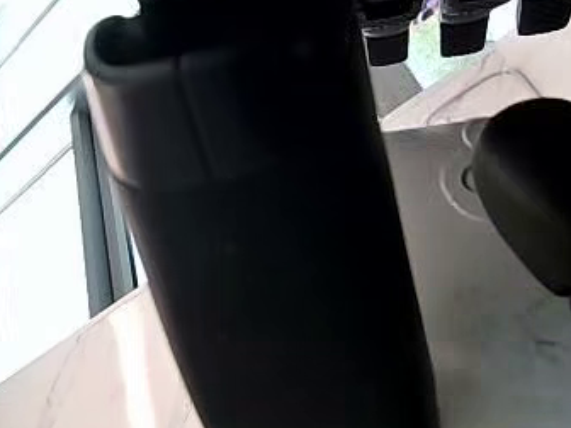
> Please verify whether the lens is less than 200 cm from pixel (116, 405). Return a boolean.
true
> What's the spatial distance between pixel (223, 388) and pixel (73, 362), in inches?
42.1
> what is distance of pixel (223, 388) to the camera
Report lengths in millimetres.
60
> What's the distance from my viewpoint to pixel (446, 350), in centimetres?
7.6
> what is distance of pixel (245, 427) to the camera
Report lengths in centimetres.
6.2
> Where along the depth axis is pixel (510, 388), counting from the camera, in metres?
0.074
